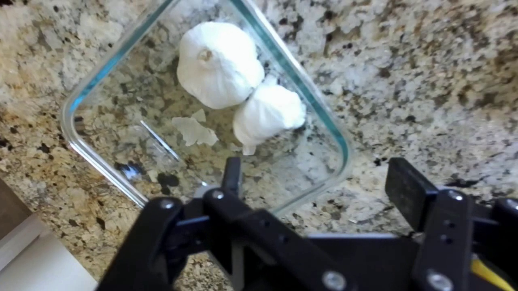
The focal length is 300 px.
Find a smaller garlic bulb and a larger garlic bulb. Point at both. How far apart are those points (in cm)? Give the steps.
Smaller garlic bulb: pixel (269, 113), depth: about 21.0 cm
Larger garlic bulb: pixel (220, 65), depth: about 19.5 cm
Difference across the image: about 4.4 cm
Depth difference = 21.0 - 19.5 = 1.5 cm
Total distance = sqrt(difference across the image^2 + depth difference^2) = sqrt(4.4^2 + 1.5^2) = 4.6 cm
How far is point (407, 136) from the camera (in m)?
0.254
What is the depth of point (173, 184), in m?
0.303
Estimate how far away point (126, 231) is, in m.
0.343
